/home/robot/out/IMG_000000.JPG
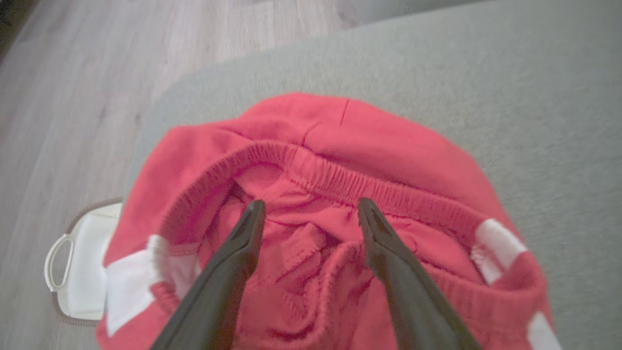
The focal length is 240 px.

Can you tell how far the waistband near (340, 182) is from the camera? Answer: About 10.8cm
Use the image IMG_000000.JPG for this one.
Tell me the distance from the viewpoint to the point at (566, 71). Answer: About 17.3cm
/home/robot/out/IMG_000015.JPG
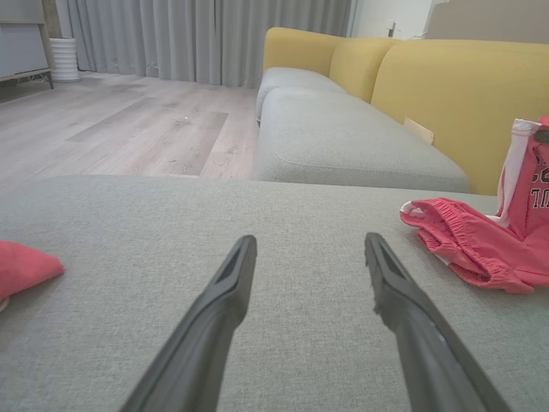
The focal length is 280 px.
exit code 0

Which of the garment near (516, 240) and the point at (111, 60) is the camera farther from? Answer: The point at (111, 60)
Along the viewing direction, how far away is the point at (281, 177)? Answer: About 66.1cm
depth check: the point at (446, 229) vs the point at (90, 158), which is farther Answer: The point at (90, 158)
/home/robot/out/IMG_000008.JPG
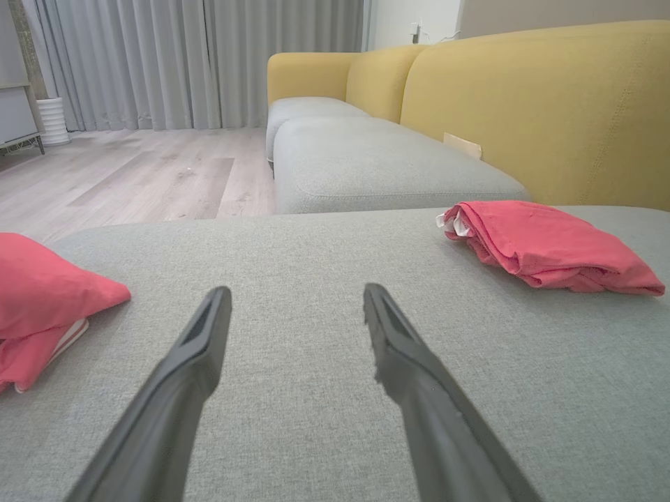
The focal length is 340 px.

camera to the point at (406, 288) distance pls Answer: About 33.0cm
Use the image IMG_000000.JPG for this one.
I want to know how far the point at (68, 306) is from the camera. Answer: About 43.4cm
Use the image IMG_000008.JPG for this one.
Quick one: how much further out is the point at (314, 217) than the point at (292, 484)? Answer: About 31.6cm
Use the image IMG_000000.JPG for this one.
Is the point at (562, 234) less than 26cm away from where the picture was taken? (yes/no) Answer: Yes
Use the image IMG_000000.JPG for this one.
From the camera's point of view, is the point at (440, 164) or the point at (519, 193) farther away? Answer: The point at (519, 193)
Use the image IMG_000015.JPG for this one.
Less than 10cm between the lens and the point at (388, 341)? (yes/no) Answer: No
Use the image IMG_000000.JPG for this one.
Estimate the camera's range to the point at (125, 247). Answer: About 10.3cm
